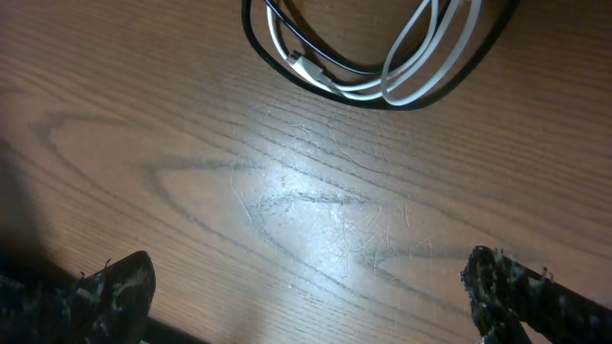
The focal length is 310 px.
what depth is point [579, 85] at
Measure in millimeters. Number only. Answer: 164
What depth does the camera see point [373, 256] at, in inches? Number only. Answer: 8.9
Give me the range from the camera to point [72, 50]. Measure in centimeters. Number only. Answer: 23.9
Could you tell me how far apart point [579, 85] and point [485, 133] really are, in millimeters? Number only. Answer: 49
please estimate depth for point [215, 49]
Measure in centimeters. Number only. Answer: 20.9
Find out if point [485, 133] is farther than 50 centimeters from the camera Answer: no
